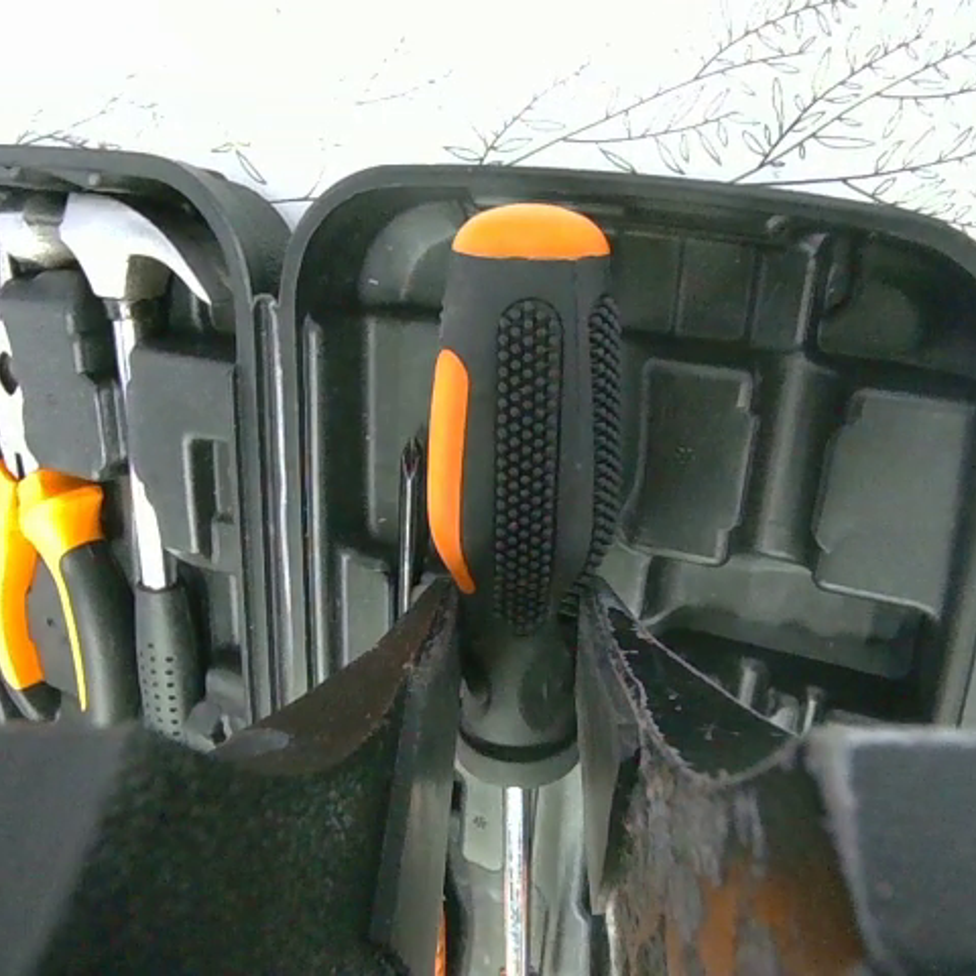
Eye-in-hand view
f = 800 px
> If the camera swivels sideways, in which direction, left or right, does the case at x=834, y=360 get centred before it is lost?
right
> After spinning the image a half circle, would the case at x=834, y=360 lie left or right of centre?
left
